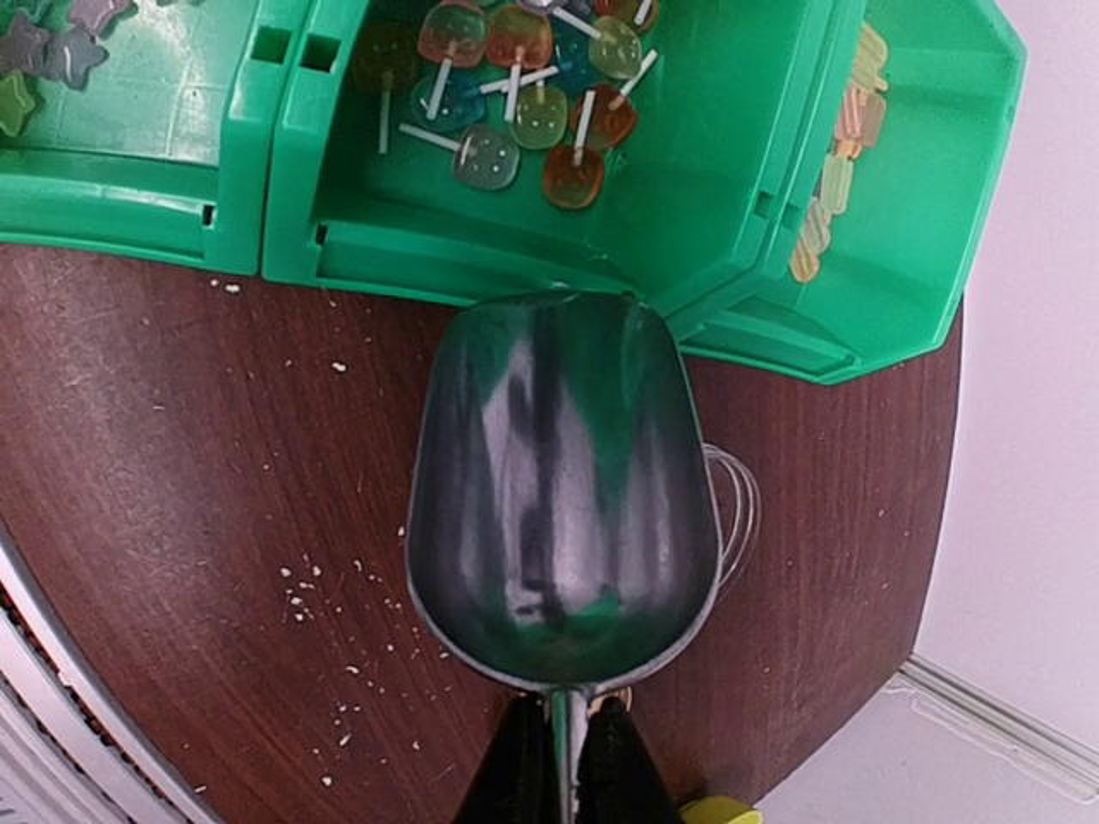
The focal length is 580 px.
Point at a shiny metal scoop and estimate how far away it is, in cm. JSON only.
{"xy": [567, 545], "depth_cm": 9.4}
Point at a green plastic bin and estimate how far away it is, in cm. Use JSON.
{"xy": [143, 163], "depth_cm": 12.8}
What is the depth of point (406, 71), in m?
0.152
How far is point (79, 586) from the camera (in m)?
0.170
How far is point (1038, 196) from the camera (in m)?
0.383
